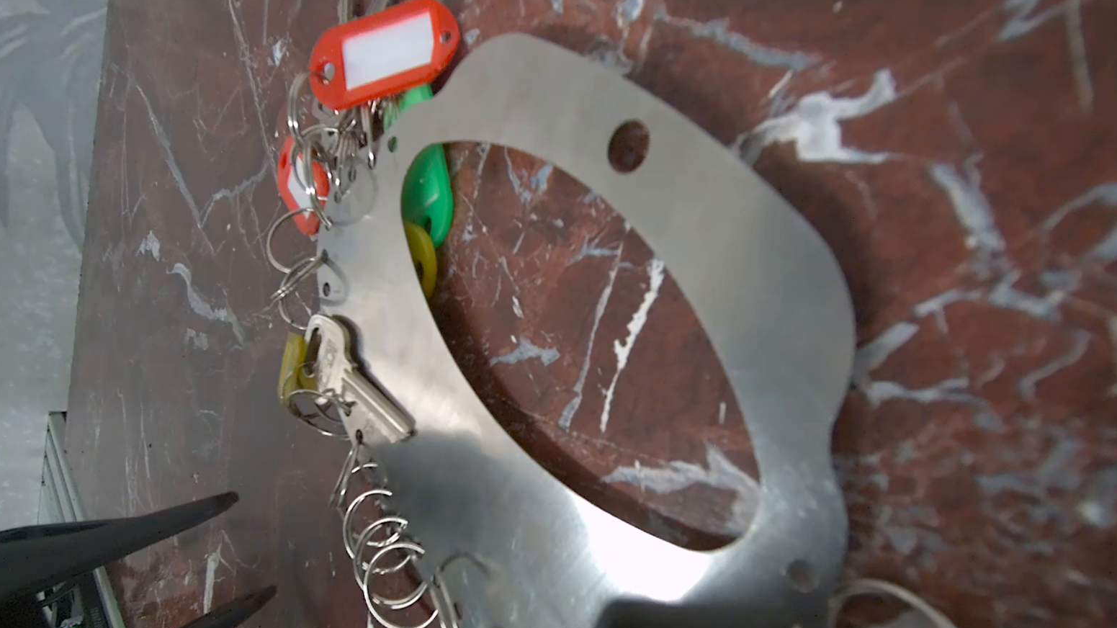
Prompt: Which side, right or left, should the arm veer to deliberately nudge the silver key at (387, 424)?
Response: left

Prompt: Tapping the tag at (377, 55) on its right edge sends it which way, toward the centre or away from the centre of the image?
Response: away from the centre

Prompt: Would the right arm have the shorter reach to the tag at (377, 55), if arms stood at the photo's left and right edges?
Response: no

